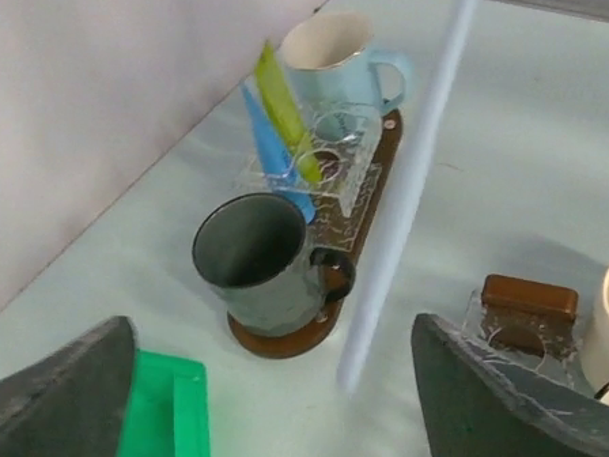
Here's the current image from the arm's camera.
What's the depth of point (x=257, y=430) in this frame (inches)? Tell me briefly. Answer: The camera is separated from point (x=257, y=430) by 18 in.
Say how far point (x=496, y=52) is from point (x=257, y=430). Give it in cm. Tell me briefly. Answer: In the real scene, point (x=496, y=52) and point (x=257, y=430) are separated by 48 cm, point to point.
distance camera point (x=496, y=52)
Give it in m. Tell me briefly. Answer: Point (x=496, y=52) lies at roughly 0.66 m from the camera.
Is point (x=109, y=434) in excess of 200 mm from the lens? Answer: no
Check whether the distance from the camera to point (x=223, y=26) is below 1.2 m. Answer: yes
